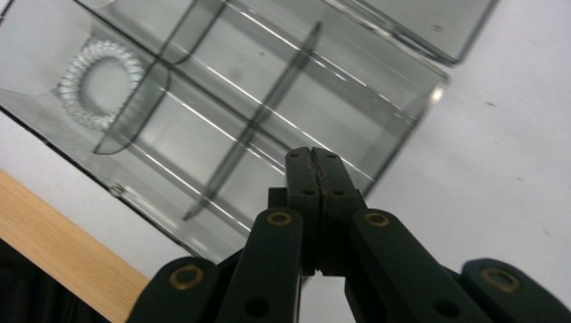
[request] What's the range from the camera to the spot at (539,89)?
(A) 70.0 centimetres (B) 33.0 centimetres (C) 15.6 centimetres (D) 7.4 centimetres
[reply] C
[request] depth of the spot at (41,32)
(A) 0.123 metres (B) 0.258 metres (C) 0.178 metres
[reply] C
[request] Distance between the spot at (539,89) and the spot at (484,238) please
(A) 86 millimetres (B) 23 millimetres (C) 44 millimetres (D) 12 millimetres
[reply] A
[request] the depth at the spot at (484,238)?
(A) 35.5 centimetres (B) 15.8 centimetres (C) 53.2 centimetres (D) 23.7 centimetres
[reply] B
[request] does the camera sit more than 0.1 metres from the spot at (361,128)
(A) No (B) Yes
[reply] B
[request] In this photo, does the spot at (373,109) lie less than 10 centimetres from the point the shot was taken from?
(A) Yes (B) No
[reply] B
